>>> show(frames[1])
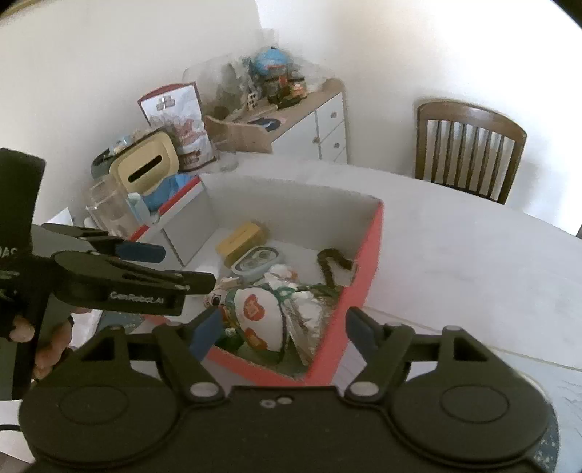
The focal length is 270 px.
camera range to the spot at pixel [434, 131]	0.85 m
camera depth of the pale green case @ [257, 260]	0.36 m
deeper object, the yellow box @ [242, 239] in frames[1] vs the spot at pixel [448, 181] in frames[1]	the spot at pixel [448, 181] in frames[1]
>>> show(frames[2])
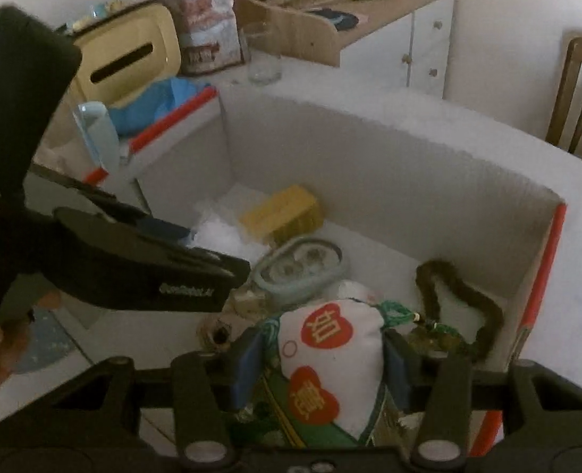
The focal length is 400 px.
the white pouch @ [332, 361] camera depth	0.12 m
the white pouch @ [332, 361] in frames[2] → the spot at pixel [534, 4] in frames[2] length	1.05 m
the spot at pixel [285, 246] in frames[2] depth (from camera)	0.29 m
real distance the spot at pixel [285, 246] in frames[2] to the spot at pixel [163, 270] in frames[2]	0.16 m
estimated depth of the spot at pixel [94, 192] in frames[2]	0.20 m
